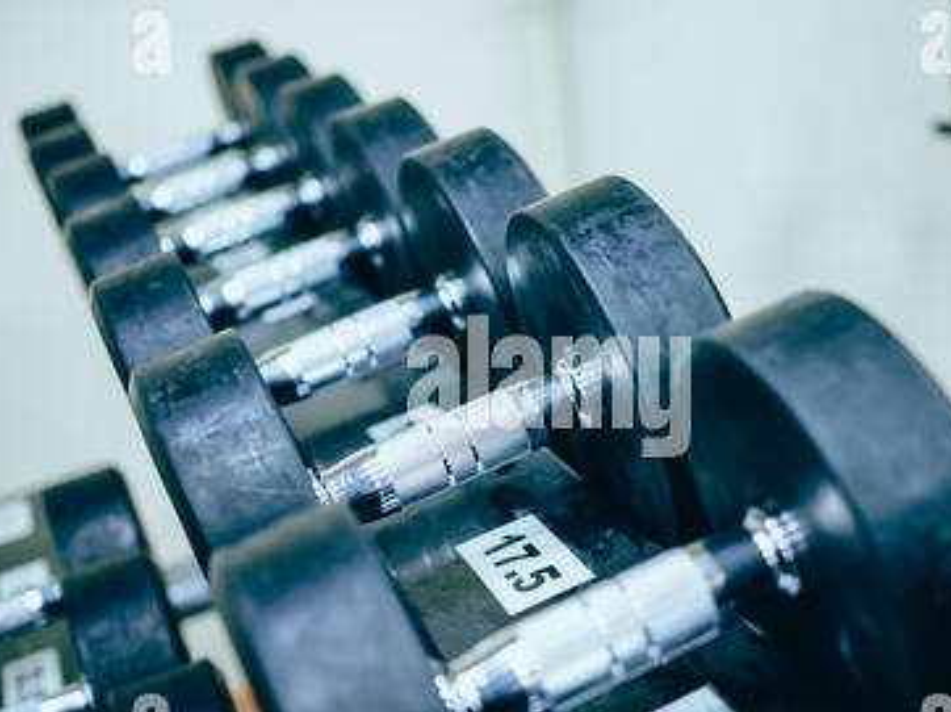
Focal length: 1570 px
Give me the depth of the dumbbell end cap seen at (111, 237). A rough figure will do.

roughly 88 centimetres

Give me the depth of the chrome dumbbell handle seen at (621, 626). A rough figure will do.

roughly 57 centimetres

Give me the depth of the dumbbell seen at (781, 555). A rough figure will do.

roughly 58 centimetres

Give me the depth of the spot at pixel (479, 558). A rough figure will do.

roughly 69 centimetres

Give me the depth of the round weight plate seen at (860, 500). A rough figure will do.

roughly 54 centimetres

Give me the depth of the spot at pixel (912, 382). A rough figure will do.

roughly 56 centimetres

